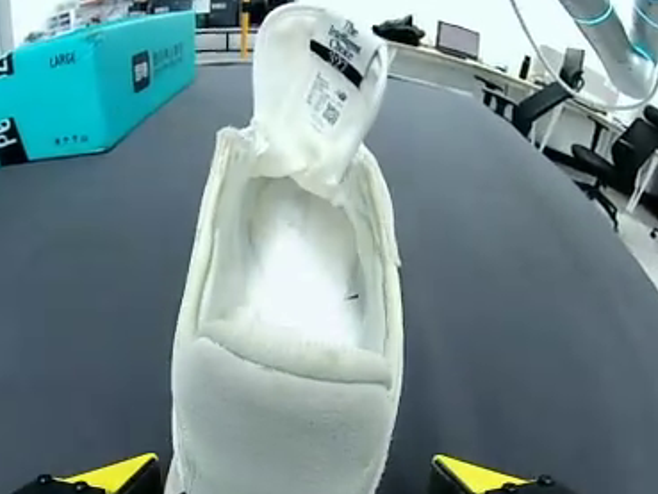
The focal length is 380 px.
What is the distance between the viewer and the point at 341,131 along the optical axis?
0.513ft

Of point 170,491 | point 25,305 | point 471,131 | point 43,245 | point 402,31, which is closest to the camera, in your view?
point 170,491

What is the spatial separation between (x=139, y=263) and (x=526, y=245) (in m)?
0.343

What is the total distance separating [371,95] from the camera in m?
0.148

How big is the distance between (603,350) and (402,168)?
0.283 m

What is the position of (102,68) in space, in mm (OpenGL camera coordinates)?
(-247, 220, -342)

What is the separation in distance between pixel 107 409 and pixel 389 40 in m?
2.820

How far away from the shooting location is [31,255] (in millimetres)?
237

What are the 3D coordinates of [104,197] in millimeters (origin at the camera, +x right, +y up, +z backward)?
(-208, 56, -309)

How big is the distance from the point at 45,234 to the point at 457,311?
1.104ft

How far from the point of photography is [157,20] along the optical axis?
0.456 metres

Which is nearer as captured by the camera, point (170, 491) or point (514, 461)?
point (170, 491)

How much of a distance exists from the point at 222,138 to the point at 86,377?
14.6cm

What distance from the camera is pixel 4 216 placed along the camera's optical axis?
0.277m

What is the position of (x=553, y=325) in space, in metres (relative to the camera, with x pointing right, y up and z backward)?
(0.177, -0.052, -0.253)

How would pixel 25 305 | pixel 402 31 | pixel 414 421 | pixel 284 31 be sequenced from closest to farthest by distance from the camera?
1. pixel 284 31
2. pixel 414 421
3. pixel 25 305
4. pixel 402 31

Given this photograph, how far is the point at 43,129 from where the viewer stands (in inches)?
13.90

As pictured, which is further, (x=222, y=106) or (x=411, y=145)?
(x=222, y=106)

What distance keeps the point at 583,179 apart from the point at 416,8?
2195mm

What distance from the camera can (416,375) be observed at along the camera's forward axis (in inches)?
7.87

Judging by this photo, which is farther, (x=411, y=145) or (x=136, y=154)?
(x=411, y=145)

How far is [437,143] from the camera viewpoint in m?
0.524

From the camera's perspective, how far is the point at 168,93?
562 millimetres
